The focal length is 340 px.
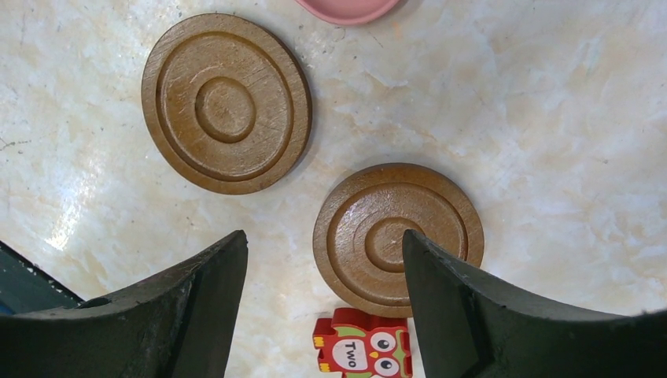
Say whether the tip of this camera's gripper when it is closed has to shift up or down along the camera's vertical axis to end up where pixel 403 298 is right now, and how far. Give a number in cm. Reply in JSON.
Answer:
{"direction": "down", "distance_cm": 5.3}

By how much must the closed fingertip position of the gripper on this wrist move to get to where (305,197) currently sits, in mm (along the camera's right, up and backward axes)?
(-15, 16, -83)

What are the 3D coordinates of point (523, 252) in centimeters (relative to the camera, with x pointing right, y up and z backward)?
(12.4, -4.0, -22.1)

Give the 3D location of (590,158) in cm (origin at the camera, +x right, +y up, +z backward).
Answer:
(14.9, 1.9, -19.5)

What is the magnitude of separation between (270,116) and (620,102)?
0.646 ft

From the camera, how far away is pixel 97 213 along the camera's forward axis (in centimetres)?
26.5

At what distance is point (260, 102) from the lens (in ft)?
0.676

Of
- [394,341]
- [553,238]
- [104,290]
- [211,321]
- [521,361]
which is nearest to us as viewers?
[521,361]

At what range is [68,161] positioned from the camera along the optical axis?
0.830 ft

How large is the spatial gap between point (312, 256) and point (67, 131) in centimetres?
20.0

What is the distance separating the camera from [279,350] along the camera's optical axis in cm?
28.4

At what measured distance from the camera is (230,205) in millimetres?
244

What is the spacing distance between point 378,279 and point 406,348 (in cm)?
5.6

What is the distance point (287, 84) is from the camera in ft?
0.653

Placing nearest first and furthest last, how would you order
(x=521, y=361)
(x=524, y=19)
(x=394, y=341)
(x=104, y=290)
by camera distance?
(x=521, y=361), (x=524, y=19), (x=394, y=341), (x=104, y=290)

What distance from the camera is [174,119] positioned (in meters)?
0.219

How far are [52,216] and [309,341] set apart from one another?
0.763 ft

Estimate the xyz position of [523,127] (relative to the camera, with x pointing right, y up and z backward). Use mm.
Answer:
(110, 37, -196)

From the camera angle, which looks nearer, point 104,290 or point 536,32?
point 536,32

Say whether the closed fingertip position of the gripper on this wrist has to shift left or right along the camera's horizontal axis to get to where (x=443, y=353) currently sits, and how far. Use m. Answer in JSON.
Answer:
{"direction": "right", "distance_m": 0.035}

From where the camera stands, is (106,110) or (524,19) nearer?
(524,19)

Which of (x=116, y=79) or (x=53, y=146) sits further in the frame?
(x=53, y=146)

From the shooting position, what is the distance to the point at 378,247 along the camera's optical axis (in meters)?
0.228

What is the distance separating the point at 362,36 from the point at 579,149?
141mm

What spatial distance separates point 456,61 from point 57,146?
0.284 m

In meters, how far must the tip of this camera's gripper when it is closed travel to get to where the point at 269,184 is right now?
0.085

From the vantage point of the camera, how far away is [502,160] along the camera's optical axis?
0.669 feet
